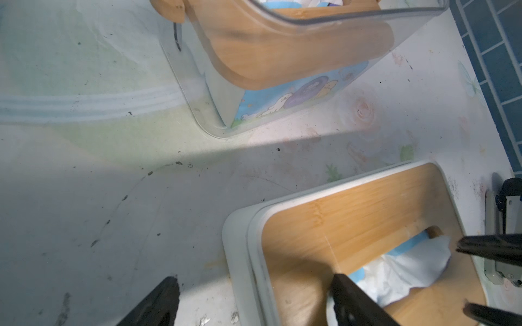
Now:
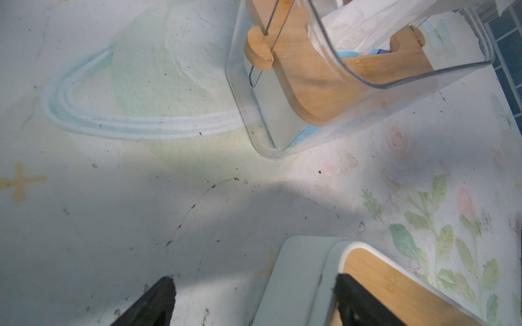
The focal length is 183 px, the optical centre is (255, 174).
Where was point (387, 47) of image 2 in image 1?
[339, 2]
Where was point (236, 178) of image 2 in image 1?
[178, 162]
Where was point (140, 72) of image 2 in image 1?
[42, 41]
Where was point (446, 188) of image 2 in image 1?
[413, 158]
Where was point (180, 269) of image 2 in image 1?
[111, 270]
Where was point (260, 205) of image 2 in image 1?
[209, 190]
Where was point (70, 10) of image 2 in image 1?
out of view
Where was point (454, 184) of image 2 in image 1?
[422, 154]
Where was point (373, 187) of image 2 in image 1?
[338, 162]
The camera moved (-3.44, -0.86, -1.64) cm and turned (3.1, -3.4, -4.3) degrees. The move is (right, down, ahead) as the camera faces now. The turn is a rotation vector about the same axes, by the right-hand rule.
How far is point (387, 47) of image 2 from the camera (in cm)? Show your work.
Match in image 1: (339, 2)
Lens distortion: small, but non-square pixels can throw off triangulation
Depth by eye ≈ 16.6 cm
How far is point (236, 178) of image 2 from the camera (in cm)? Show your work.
Match in image 1: (178, 162)
Lens distortion: small
Corrected for the turn = (178, 162) rotated by (-3.1, 3.4, 4.3) degrees = (191, 167)
Shift in x = 191 − 236 = -45 px
Pixels from centre = 191 − 255 = -64 px
Depth = (focal length × move right − pixels from centre × move ahead) ÷ shift = (183 × (-3.44) − (-64) × (-1.64)) ÷ (-45) = (-629.52 − 104.96) ÷ (-45) = -734.48 ÷ (-45) = 16.3 cm
